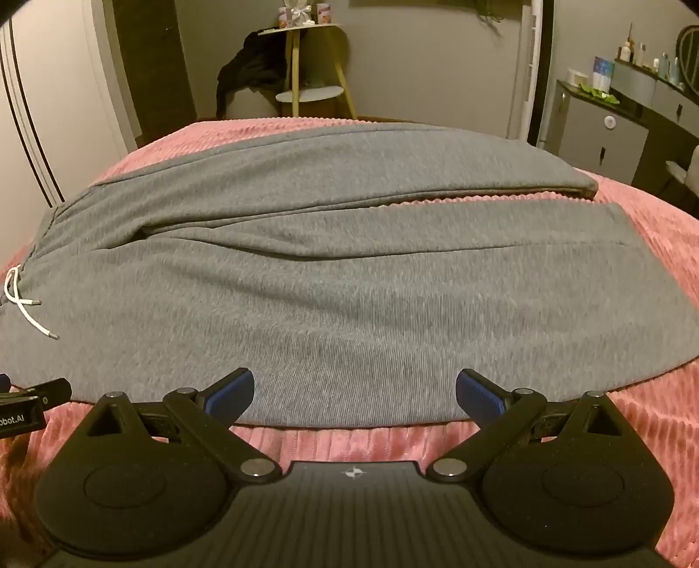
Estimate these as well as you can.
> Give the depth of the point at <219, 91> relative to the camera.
1537 mm
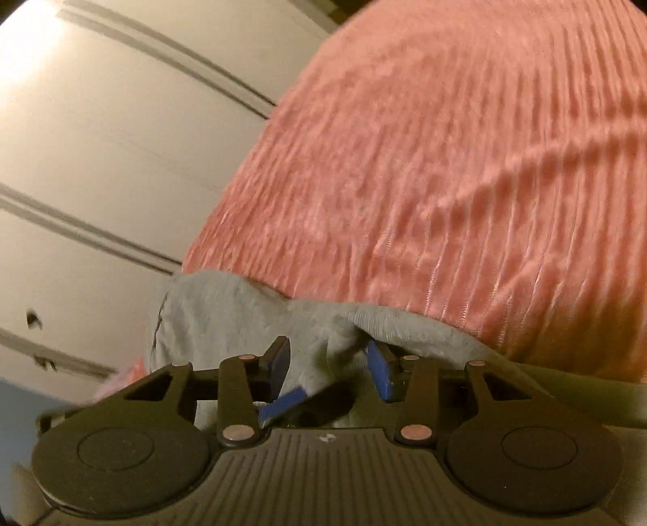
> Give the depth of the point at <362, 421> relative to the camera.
131 mm
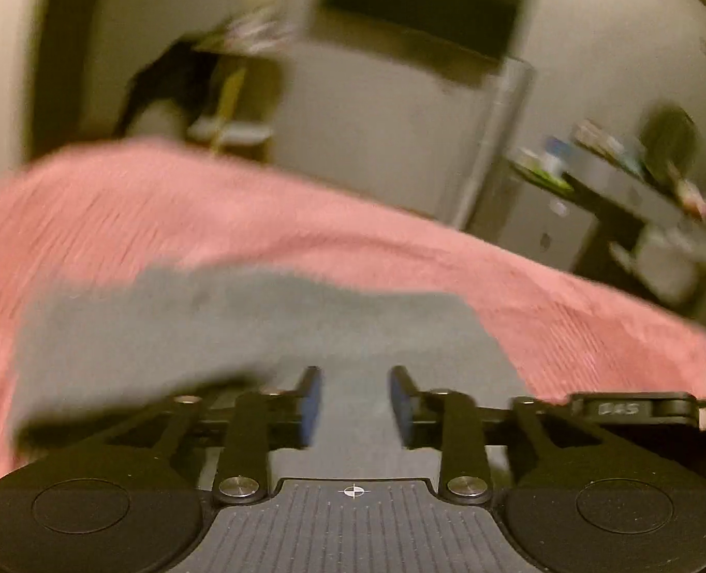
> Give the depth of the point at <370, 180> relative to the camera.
2011 mm
